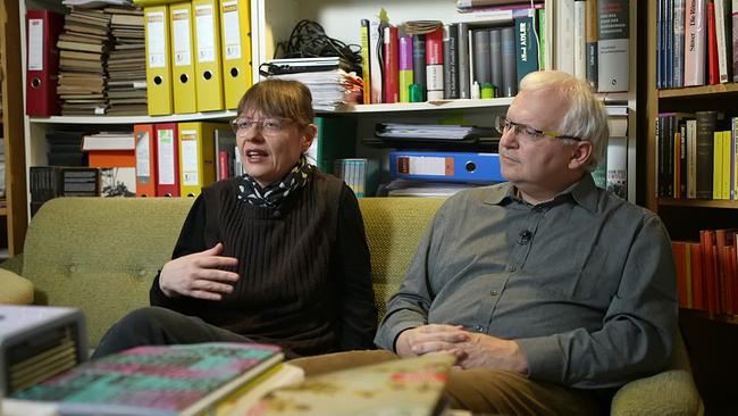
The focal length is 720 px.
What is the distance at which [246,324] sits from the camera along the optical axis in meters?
1.74

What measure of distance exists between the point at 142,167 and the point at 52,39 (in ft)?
1.99

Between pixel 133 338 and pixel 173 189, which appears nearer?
pixel 133 338

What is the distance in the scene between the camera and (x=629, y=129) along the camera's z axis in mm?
2051

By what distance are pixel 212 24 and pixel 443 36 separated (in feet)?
2.60

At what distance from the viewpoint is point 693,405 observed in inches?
49.1

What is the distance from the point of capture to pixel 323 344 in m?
1.73

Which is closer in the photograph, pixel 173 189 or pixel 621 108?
pixel 621 108

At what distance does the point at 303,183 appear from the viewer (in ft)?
5.99

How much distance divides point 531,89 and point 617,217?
1.15 feet

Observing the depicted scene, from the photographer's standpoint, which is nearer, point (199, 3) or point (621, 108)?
point (621, 108)

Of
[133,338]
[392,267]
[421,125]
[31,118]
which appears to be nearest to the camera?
[133,338]

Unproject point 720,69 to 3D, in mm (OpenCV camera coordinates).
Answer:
(938, -368, 1918)

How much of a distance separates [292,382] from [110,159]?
6.96 feet

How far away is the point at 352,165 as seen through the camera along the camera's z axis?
7.81 feet

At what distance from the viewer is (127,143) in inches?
106

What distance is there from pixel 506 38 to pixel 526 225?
82 centimetres

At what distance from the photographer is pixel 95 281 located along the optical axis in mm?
2170

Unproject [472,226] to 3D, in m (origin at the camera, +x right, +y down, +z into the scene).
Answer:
(0.25, 0.04, 1.69)

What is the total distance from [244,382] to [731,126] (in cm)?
168

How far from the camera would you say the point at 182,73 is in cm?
253

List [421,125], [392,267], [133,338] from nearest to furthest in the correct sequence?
1. [133,338]
2. [392,267]
3. [421,125]

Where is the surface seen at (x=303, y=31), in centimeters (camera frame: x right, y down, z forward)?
(-24, -64, 261)
